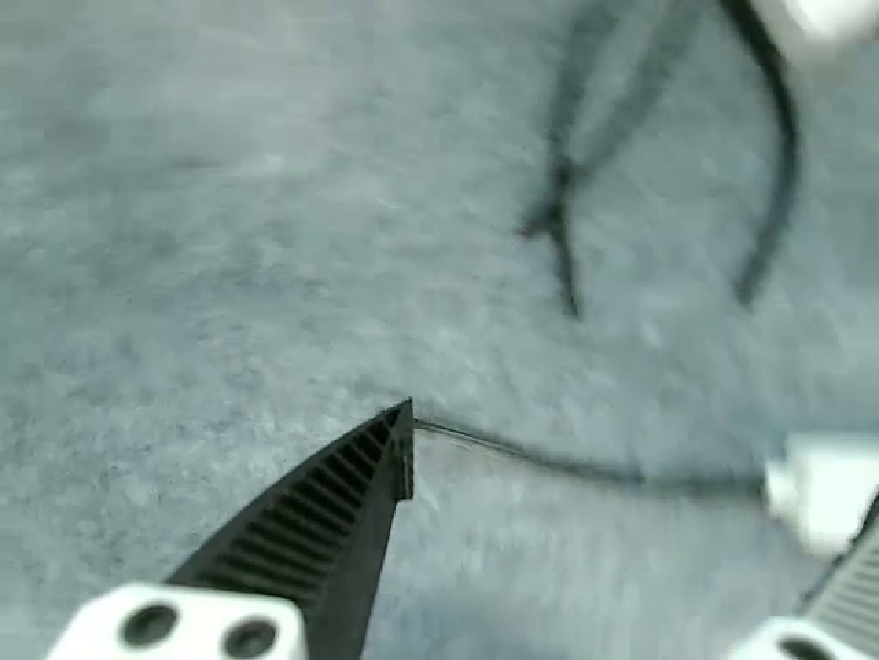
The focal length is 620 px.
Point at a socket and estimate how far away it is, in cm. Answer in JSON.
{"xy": [824, 492], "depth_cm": 18.0}
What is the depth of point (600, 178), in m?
0.197
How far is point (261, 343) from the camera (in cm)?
21.6
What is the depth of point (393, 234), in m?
0.207
